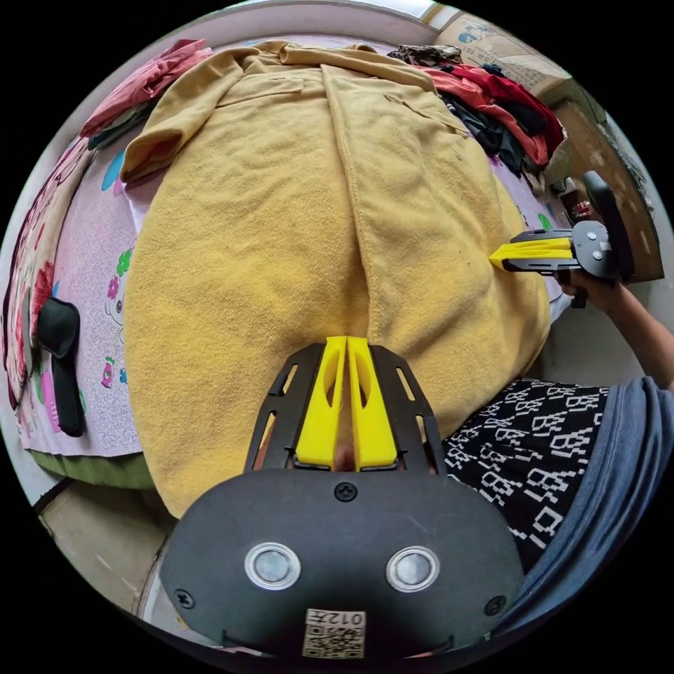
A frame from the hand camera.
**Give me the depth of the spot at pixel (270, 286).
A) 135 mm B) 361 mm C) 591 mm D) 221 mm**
A)

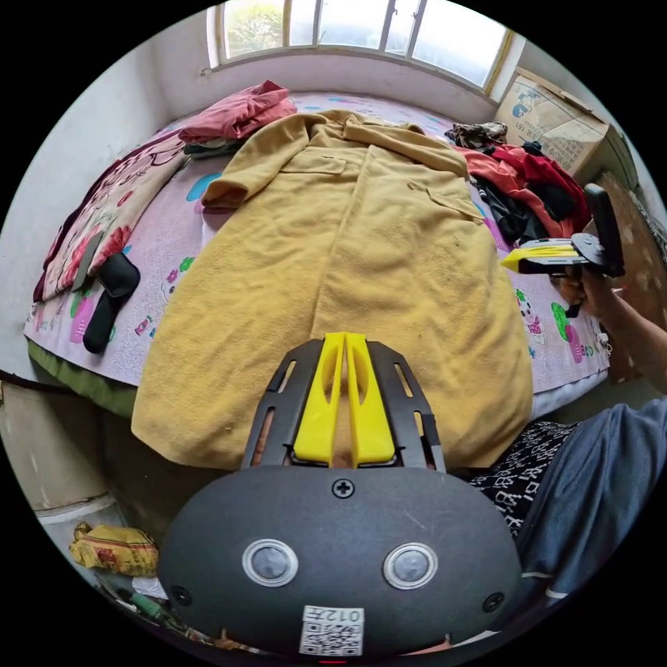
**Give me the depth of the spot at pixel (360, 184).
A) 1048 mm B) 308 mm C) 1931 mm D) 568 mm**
B)

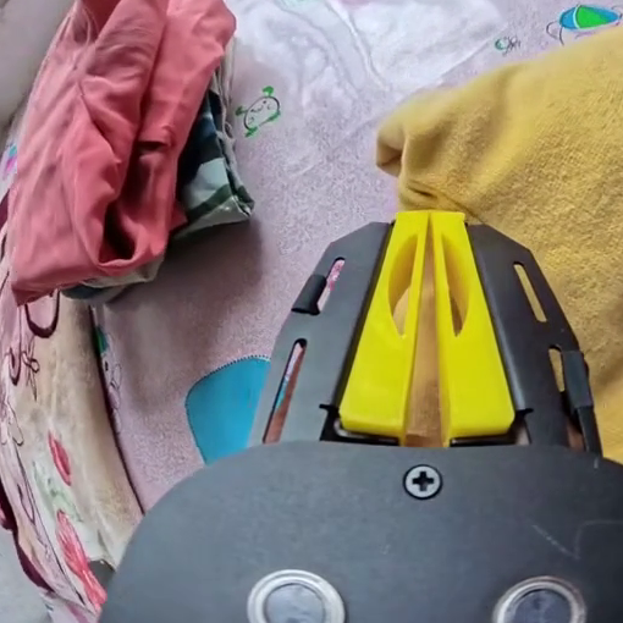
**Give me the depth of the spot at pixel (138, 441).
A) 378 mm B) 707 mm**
A)

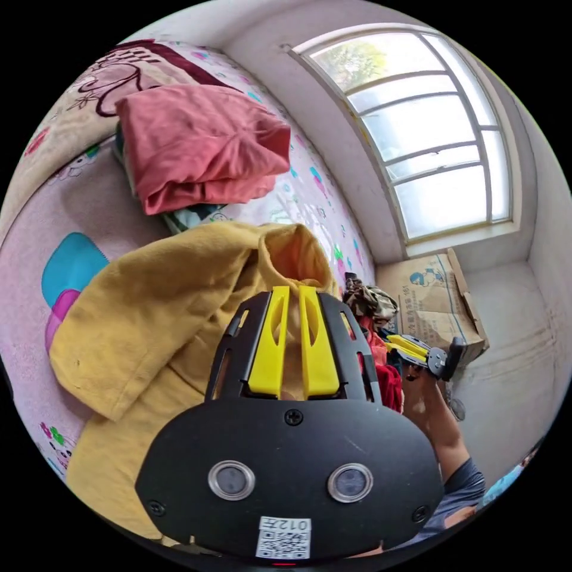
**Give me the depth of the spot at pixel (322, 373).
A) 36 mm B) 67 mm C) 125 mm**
B)

